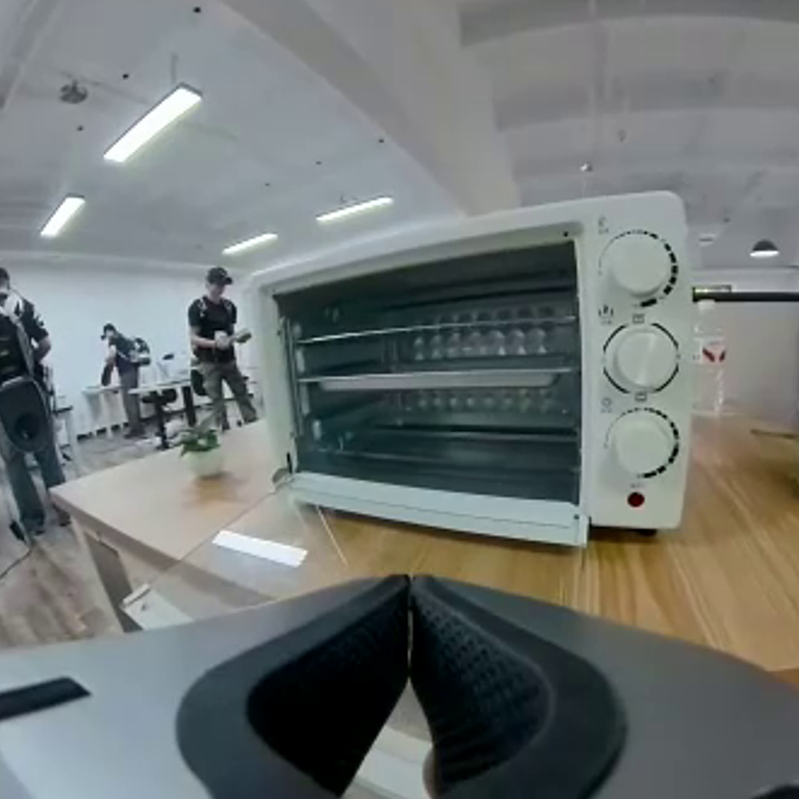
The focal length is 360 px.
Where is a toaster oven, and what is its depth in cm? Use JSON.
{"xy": [491, 372], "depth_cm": 31.4}
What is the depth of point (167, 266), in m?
5.548
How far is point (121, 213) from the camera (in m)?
4.258
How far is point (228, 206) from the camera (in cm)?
498.1
